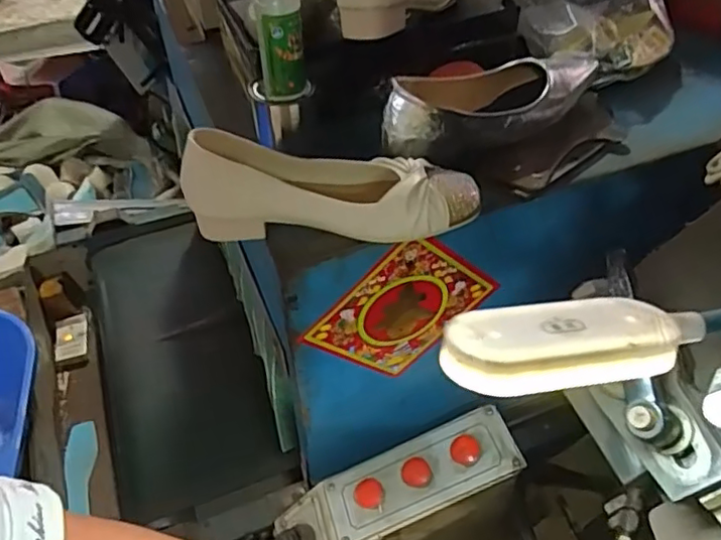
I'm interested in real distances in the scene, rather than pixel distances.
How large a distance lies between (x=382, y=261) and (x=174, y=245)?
77.4 centimetres

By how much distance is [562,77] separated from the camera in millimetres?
609

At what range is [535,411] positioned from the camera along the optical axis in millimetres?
894

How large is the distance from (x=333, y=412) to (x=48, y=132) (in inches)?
65.11

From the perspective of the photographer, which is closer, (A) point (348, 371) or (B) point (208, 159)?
(B) point (208, 159)

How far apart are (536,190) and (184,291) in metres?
0.856

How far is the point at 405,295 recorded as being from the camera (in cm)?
59.9

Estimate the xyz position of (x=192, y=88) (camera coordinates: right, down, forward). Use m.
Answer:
(-0.287, -0.310, 1.046)

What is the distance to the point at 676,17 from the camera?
74.8cm

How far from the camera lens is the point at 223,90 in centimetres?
102.7

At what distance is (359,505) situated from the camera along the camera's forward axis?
27.83 inches

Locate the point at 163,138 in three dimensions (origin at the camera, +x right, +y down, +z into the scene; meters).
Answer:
(-0.544, -0.364, 1.699)

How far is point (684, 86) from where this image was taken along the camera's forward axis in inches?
27.82

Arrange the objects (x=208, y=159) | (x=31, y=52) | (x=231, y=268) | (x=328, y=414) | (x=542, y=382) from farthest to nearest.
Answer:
1. (x=31, y=52)
2. (x=231, y=268)
3. (x=328, y=414)
4. (x=208, y=159)
5. (x=542, y=382)

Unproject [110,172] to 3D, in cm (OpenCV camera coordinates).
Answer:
(-76.4, -29.7, 187.6)

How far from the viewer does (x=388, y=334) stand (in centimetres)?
63.0

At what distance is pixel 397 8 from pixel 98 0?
45.17 inches

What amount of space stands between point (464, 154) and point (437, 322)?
7.04 inches

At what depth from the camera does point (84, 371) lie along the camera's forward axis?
1132mm

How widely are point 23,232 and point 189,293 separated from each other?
757 mm

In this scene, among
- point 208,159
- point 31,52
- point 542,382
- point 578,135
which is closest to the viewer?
point 542,382

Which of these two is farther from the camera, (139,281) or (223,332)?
(139,281)
